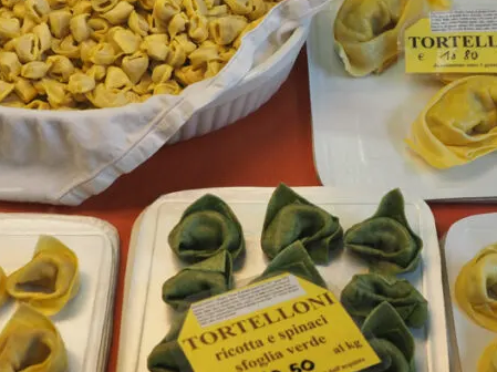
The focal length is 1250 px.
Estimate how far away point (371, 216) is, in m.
0.848
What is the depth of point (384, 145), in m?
0.909
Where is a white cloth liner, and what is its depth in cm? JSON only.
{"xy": [28, 133], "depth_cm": 83.3}
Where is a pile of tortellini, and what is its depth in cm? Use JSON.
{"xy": [89, 27], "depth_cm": 90.1}
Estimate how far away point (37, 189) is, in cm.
85.7
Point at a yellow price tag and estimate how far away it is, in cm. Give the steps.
Position in the image: (270, 343)
Edges: (184, 353), (359, 332)
Apparent span = sqrt((359 - 184)^2 + (353 - 332)^2) = 176 px
Actual span: about 10.5 cm
Distance from the camera = focal length * actual span / apparent span = 1250 * 10.5 / 176 = 74.6 cm
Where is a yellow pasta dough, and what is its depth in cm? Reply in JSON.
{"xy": [480, 120], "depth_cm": 90.7}
